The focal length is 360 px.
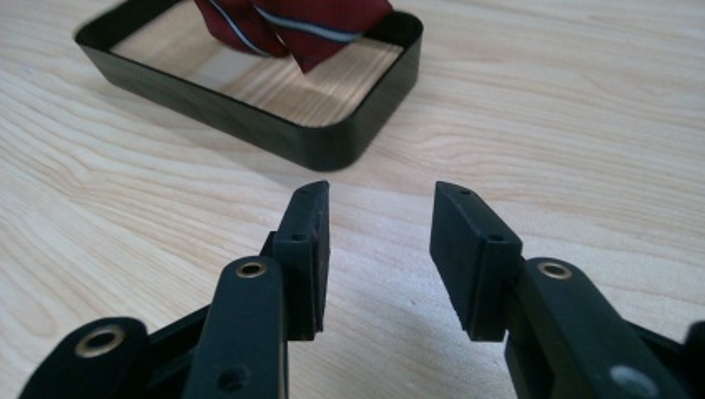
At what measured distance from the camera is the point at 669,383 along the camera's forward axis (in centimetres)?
4.5

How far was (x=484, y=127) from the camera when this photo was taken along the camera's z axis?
0.181 m

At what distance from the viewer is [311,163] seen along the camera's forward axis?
171mm

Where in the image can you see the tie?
(295, 25)

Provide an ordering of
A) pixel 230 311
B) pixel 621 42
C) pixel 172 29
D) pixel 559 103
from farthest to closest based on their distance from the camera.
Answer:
pixel 172 29 → pixel 621 42 → pixel 559 103 → pixel 230 311

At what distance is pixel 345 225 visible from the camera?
0.157 metres

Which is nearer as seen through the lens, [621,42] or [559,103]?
[559,103]

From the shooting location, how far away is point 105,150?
201 millimetres

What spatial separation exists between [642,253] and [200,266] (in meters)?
0.176

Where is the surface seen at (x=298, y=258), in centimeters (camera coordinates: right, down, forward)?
(-1.1, 1.2, 7.3)

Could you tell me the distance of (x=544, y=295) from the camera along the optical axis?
0.201 feet

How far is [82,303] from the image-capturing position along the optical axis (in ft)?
0.487

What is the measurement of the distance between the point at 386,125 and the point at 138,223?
130 mm

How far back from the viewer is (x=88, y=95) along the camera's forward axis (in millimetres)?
233

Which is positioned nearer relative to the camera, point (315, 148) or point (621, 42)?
point (315, 148)

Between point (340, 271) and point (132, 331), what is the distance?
0.094 metres

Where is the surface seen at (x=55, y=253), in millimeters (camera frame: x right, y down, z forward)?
(-135, 25, 164)

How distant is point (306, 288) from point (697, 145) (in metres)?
0.193
